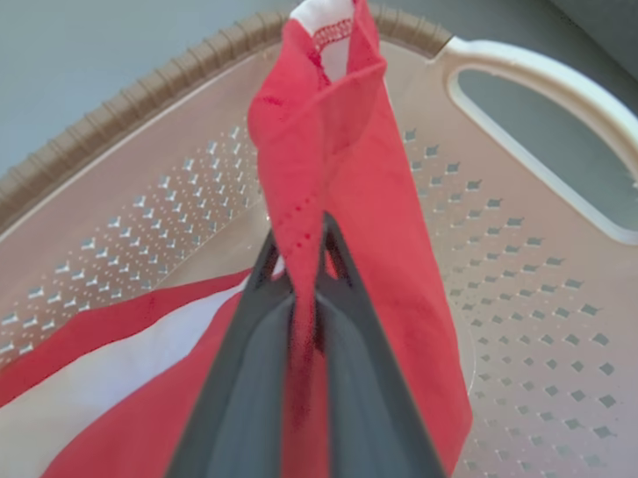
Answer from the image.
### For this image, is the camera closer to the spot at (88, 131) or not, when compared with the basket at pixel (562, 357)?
yes

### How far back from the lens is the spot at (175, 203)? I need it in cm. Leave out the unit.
17.9

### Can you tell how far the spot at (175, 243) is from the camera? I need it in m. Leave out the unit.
0.209

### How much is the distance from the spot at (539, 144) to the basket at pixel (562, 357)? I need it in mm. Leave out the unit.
204

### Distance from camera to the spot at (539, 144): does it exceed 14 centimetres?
yes

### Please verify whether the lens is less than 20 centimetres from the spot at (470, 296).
no

